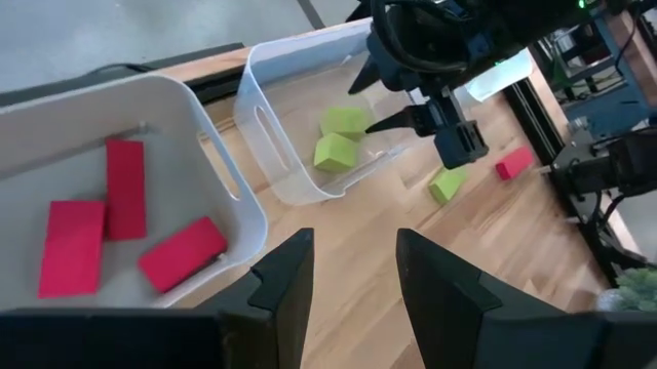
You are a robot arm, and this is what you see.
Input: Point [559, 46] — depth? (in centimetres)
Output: Somewhere near 233.9 cm.
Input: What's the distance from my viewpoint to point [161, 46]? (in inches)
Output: It's roughly 45.0 in from the lens.
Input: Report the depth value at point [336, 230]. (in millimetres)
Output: Its depth is about 343 mm.
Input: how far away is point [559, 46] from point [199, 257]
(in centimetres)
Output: 290.8 cm or so.
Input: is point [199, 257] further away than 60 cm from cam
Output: no
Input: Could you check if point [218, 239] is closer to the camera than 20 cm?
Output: no
